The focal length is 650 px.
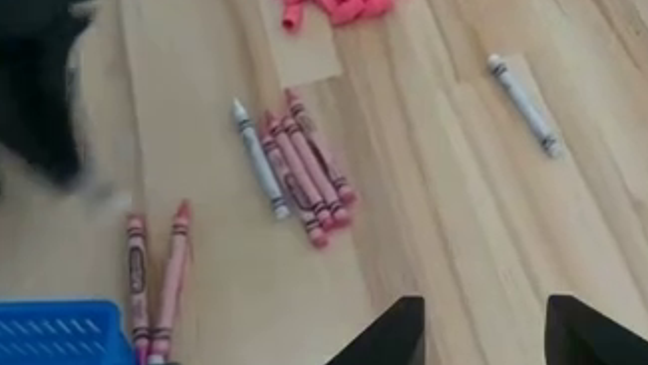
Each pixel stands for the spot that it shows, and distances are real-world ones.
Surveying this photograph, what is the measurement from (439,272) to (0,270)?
0.250 metres

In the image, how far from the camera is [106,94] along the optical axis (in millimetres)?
452

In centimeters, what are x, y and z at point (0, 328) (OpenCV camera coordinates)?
(-15.4, 7.1, 33.8)

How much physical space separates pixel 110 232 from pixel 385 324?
336mm

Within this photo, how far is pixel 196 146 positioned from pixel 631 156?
0.888 ft

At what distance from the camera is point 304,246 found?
0.379 metres

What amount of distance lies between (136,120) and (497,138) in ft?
0.754

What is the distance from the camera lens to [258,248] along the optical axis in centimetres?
38.3

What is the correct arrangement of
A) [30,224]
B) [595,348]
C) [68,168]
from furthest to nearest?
1. [30,224]
2. [68,168]
3. [595,348]

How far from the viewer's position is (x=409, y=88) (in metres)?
0.423

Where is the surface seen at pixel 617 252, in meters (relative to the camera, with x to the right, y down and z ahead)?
(0.168, 0.040, 0.350)

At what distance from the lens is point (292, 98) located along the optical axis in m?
0.429

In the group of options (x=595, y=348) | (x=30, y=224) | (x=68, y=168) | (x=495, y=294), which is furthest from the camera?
(x=30, y=224)

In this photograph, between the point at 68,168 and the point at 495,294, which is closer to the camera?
the point at 68,168

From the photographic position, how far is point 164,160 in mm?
421

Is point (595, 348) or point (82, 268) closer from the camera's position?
point (595, 348)

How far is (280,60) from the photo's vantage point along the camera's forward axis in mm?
448

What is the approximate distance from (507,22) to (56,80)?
29.2 centimetres

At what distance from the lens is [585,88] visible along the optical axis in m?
0.406

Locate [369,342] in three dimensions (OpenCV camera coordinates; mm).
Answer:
(6, 21, 85)

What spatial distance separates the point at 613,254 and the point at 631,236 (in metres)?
0.016

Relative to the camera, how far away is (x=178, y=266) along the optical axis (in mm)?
379
